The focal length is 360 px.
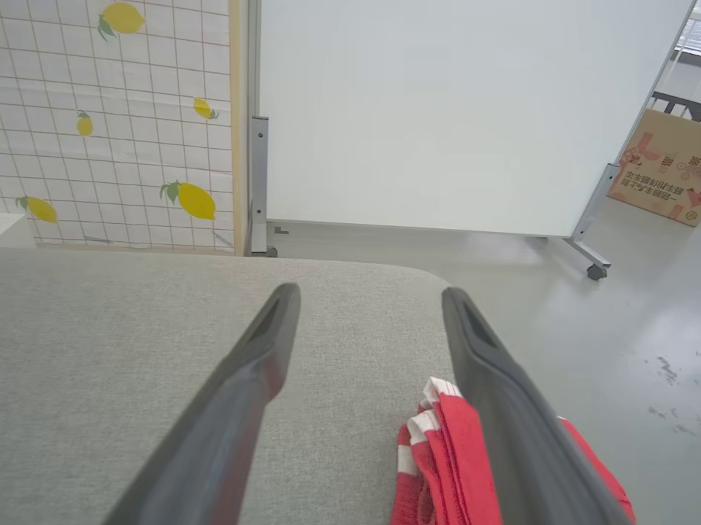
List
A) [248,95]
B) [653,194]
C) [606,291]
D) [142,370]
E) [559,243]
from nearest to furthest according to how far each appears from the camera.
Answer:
[142,370]
[248,95]
[606,291]
[559,243]
[653,194]

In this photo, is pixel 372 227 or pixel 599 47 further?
pixel 372 227

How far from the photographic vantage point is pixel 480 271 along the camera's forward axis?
1.122 metres

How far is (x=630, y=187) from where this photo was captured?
1738 mm

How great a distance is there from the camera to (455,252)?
3.992ft

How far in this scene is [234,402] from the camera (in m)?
0.070

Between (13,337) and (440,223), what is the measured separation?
1.051 meters

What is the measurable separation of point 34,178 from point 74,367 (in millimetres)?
736

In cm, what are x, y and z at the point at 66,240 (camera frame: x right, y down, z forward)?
(-65.7, -5.2, 83.7)

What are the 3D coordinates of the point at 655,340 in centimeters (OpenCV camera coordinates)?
(82.2, 21.0, 94.3)

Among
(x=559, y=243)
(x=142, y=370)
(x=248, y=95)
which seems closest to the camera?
(x=142, y=370)

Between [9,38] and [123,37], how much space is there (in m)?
0.197

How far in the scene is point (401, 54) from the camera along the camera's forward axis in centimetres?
85.9

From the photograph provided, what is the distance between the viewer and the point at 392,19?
2.679 feet

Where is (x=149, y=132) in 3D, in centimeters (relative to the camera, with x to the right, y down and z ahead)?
(-41.0, -26.6, 73.9)

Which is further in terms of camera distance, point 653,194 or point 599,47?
point 653,194

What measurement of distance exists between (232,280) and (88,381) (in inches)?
5.98

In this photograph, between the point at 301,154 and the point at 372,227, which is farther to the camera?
the point at 372,227

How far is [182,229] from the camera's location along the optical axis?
34.13 inches

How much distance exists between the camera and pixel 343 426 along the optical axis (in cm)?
25.2

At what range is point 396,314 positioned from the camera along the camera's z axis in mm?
371

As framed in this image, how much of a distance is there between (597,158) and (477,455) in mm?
1207

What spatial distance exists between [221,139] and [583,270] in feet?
3.917
